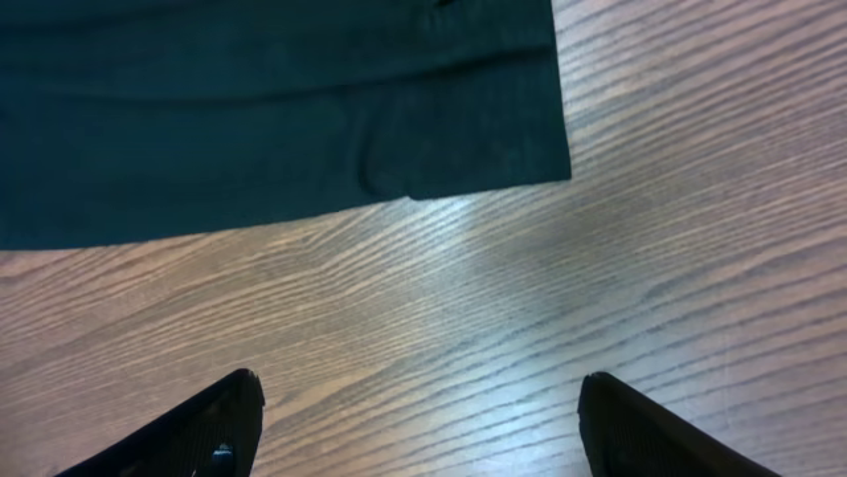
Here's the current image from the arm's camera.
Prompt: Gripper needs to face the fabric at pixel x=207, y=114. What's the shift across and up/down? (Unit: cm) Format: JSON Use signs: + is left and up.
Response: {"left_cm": 12.9, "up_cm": 3.1}

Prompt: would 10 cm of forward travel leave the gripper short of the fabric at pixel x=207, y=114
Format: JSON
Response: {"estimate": true}

